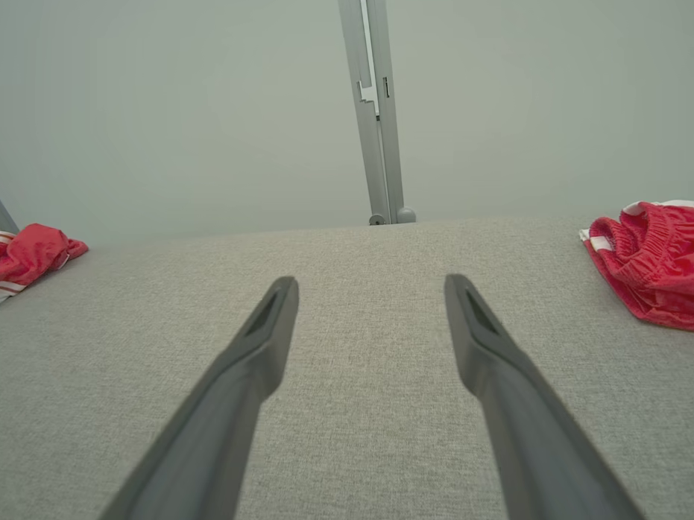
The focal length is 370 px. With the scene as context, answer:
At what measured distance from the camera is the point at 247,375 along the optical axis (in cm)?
7.6

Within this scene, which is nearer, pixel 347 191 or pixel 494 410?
pixel 494 410

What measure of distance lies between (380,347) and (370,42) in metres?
0.577

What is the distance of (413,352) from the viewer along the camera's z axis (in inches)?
10.28

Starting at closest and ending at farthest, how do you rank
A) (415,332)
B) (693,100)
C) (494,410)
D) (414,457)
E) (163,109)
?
1. (494,410)
2. (414,457)
3. (415,332)
4. (693,100)
5. (163,109)

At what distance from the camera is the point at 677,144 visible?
24.59 inches

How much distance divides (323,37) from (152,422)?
2.107 ft

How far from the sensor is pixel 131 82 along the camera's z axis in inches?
28.89

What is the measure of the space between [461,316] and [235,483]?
0.061 m

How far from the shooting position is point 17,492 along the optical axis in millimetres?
227

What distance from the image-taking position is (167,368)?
29.0 cm

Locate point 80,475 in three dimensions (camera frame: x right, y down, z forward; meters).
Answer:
(-0.167, 0.135, 0.228)

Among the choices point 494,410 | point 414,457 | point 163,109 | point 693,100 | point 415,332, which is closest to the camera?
point 494,410

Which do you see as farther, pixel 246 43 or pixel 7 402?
pixel 246 43

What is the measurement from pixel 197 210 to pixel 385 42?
545 millimetres

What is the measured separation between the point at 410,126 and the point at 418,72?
0.309ft

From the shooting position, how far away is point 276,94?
2.306ft

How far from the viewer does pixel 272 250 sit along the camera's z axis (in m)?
0.442

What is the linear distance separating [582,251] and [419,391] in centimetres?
22.3

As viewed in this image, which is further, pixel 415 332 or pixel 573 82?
pixel 573 82

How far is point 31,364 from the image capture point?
327 millimetres

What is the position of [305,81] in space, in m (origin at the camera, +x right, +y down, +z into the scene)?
(-0.078, -0.333, 0.683)

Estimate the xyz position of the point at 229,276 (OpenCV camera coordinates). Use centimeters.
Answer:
(-12.5, 1.7, 39.9)
